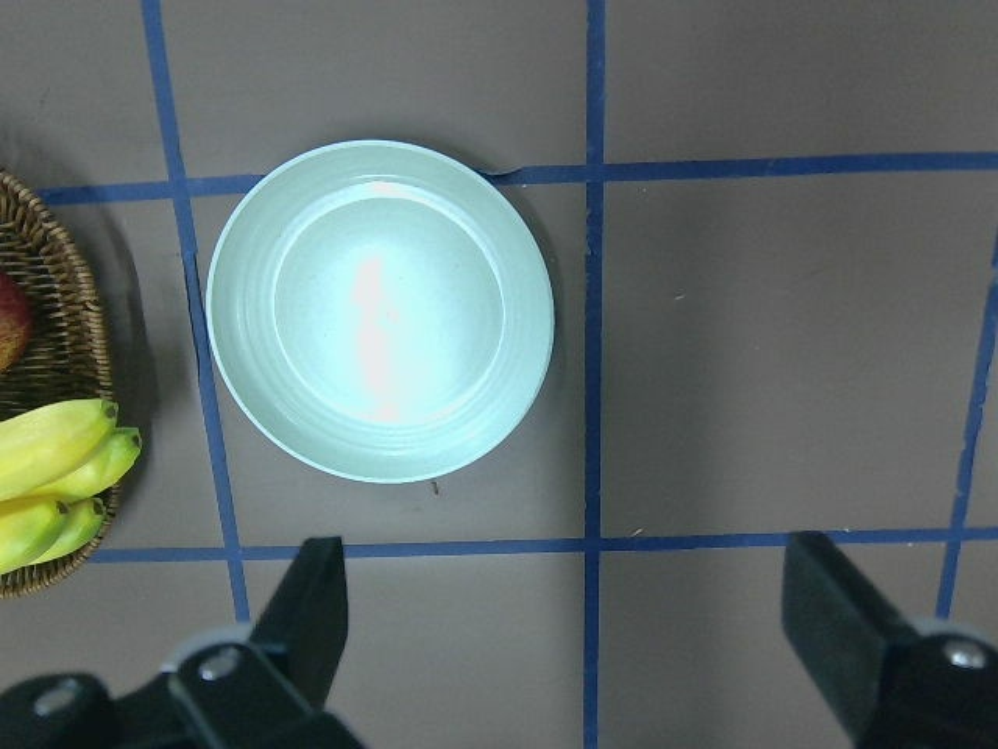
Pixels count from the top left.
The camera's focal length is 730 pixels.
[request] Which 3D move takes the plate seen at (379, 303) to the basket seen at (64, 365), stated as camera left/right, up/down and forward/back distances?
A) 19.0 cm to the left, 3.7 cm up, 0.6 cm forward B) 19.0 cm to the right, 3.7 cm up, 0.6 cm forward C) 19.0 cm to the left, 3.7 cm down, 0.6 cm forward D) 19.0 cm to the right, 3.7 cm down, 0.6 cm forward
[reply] C)
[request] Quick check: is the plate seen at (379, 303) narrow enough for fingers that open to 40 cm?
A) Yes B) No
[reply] A)
